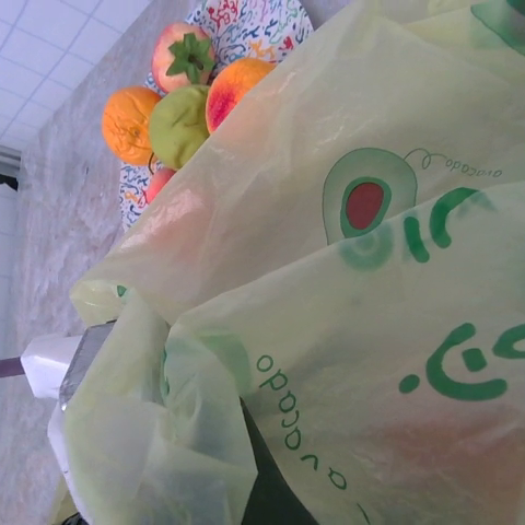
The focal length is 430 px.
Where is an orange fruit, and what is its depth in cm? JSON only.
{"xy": [129, 106], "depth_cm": 36.8}
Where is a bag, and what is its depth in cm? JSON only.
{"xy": [346, 259], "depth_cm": 15.3}
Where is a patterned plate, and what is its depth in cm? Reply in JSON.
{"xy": [264, 30], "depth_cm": 33.0}
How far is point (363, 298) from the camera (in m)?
0.152
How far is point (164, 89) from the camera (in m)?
0.359
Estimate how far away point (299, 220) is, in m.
0.185
